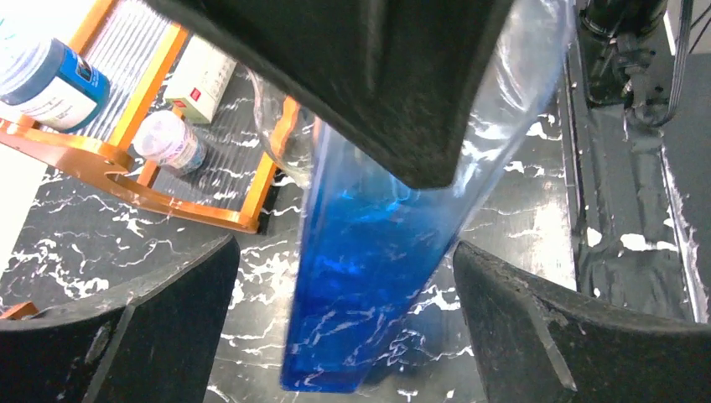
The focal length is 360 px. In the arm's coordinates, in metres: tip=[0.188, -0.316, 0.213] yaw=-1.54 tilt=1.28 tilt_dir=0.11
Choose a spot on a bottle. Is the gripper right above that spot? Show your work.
Bottle: pixel (53, 86)
Where the gripper would land: (343, 248)
Gap right in the picture ~ -0.235 m
Gap up in the picture ~ 0.148 m
Picture right, in the arm's axes = (cos(yaw), sin(yaw)) = (cos(-1.54), sin(-1.54)) = (0.031, -1.000)
Picture up, in the arm's axes = (-sin(yaw), cos(yaw)) = (1.000, 0.031)
Move = gap right * picture right + gap up * picture up = -0.235 * (0.031, -1.000) + 0.148 * (1.000, 0.031) = (0.141, 0.240) m
Goal = tip + move = (0.188, -0.316) + (0.141, 0.240) = (0.329, -0.076) m
Distance to move = sqrt(0.141**2 + 0.240**2) = 0.278 m
Lined up (within 0.02 m)? 0.278 >= 0.02, so no
